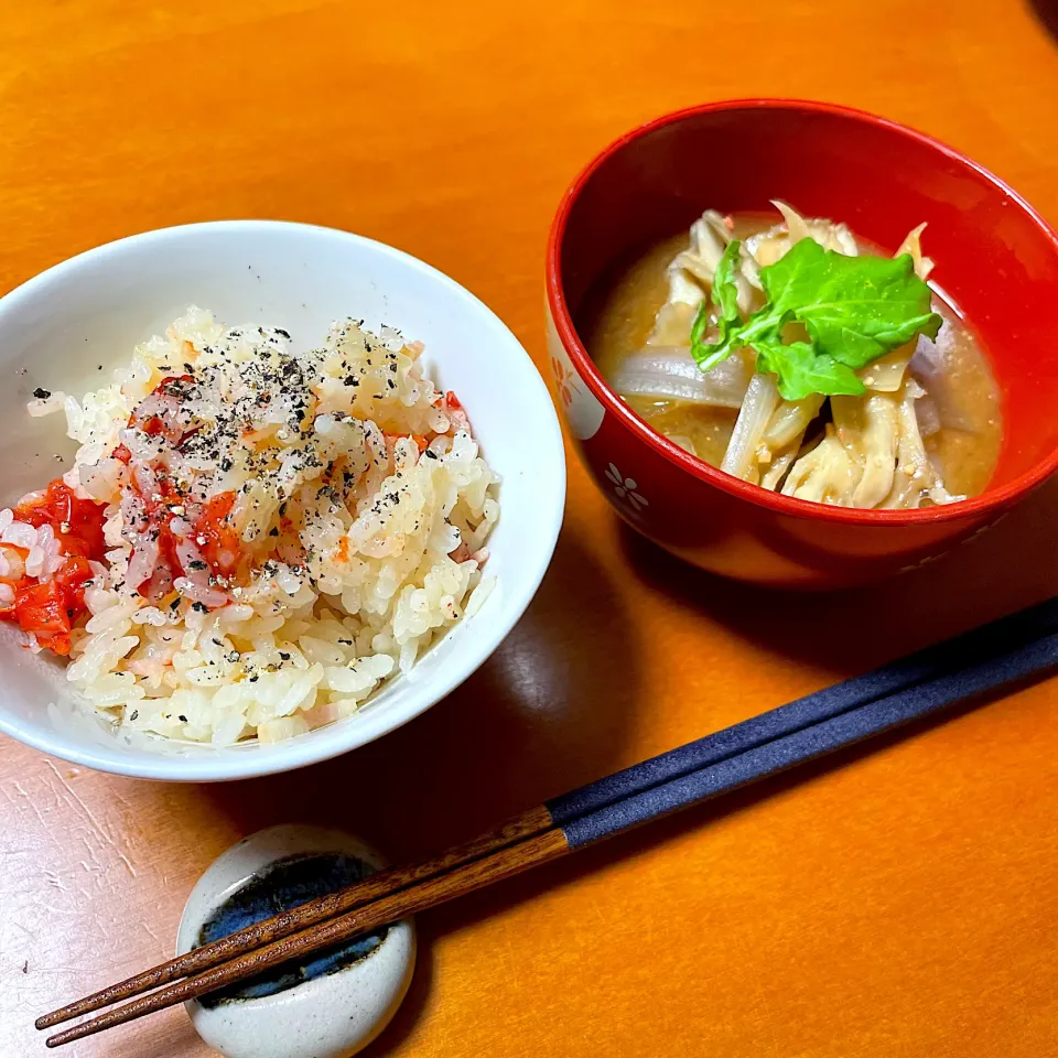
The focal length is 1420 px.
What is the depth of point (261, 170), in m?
0.386
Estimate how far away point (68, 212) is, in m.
0.367
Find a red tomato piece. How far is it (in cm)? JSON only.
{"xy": [54, 605], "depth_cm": 26.3}
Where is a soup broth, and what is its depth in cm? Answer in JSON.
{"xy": [712, 427], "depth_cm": 30.3}
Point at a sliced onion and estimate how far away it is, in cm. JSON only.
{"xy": [682, 377], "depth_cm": 30.3}
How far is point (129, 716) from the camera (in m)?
0.257
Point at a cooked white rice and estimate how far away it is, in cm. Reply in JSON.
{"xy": [291, 519], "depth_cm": 27.3}
